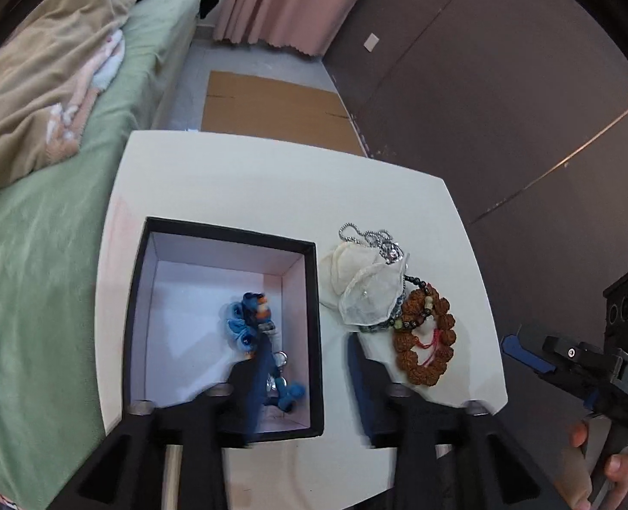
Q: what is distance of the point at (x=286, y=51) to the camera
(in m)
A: 1.327 meters.
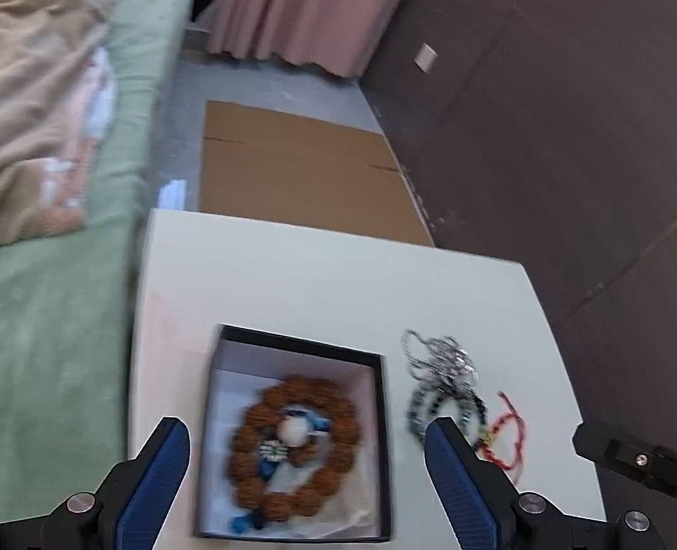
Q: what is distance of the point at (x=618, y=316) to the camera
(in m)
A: 0.641 meters.
